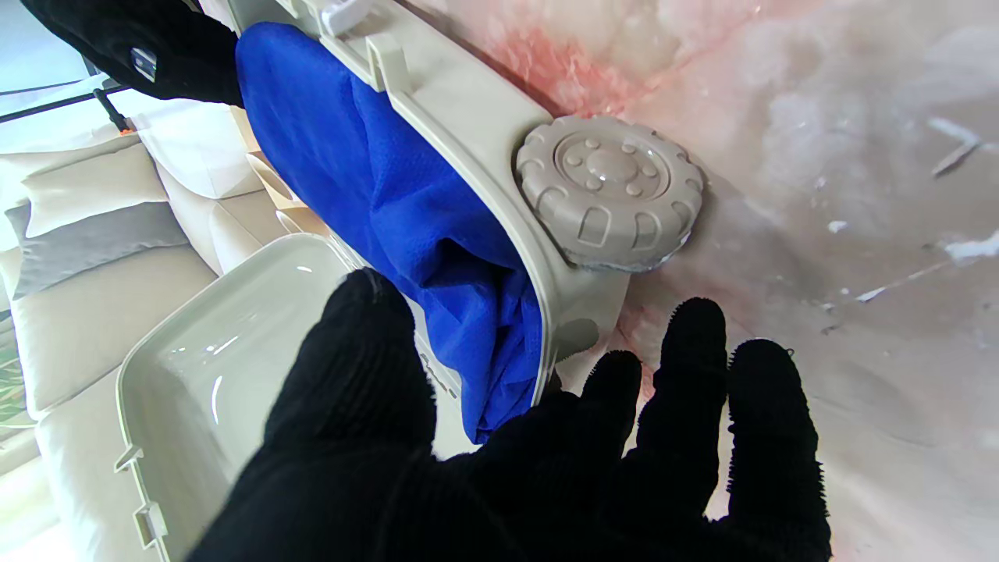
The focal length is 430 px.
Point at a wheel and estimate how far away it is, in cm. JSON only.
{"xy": [609, 192], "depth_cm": 11.8}
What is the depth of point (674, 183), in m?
0.123
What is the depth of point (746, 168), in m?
0.125
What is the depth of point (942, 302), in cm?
10.4
